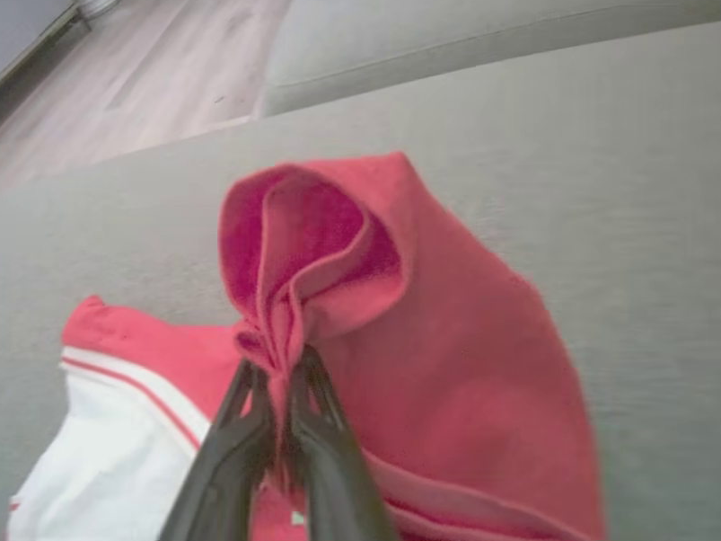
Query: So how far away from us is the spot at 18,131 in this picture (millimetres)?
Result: 1791 mm
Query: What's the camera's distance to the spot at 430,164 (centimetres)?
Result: 31.5 cm
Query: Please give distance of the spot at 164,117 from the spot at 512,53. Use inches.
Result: 49.5 in
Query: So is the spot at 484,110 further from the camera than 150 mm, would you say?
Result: Yes
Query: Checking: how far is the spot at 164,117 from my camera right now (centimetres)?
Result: 144.5 cm
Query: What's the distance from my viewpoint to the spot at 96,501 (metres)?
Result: 0.194 m
